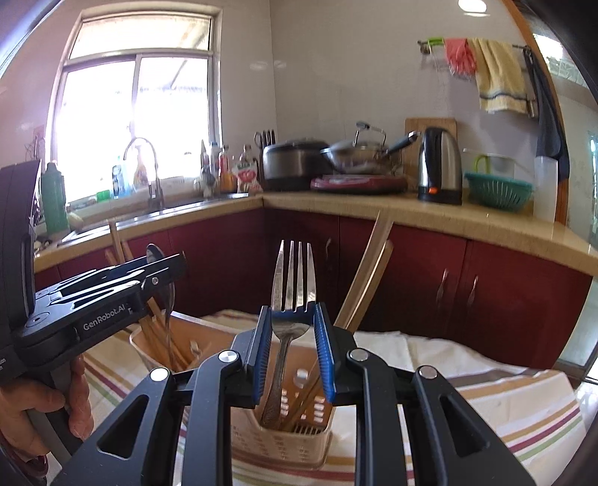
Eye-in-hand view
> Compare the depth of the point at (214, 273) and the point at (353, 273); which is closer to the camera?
The point at (353, 273).
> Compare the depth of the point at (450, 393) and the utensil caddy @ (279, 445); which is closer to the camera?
The point at (450, 393).
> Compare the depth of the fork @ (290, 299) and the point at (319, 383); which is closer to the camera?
The fork @ (290, 299).
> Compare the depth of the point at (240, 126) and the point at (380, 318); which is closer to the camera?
The point at (380, 318).
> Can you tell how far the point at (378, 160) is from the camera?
0.723 m.
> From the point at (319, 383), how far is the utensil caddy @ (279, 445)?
0.070 m.
